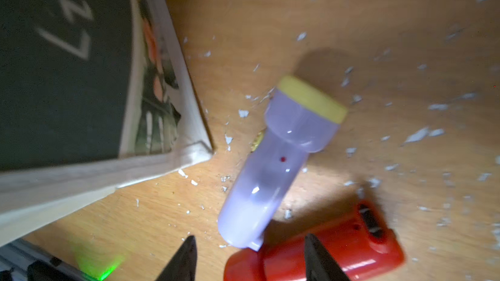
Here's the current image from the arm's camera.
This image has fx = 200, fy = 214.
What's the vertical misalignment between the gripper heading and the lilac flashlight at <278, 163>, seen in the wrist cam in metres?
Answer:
0.016 metres up.
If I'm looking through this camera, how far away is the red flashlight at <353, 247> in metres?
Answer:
0.123 metres.
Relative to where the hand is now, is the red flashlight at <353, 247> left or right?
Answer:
Right.
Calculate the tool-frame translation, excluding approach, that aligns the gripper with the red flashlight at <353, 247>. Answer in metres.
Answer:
0.061 metres to the right, then 0.025 metres down.
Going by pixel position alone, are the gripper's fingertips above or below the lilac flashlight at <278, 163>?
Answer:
Below.
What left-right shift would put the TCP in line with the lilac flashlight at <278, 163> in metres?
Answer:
0.017 metres to the right.
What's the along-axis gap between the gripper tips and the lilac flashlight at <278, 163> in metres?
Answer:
0.041 metres.
